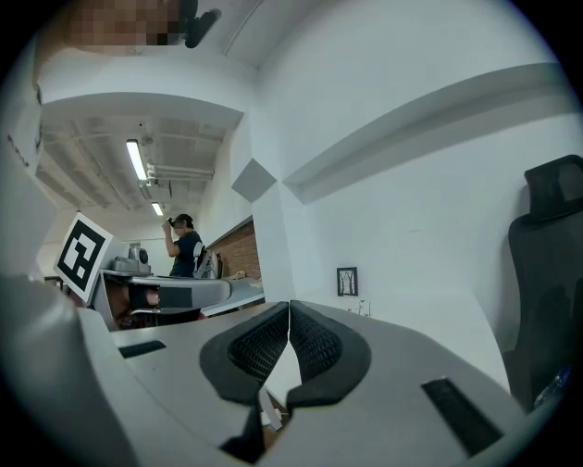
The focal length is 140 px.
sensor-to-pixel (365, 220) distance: 0.631 metres
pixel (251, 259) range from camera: 1.652 metres
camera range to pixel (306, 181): 0.898 metres
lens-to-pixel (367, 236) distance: 0.629 metres
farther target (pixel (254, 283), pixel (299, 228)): pixel (254, 283)
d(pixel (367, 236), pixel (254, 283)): 1.108 metres
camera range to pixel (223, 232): 2.032 metres
